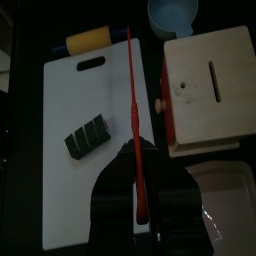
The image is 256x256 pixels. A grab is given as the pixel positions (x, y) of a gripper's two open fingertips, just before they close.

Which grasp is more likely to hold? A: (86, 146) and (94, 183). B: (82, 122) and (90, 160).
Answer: B

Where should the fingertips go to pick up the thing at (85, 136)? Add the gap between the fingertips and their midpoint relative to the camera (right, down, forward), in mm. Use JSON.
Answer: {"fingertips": [[86, 122], [94, 156]], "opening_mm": 69, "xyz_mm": [-92, 19, 370]}

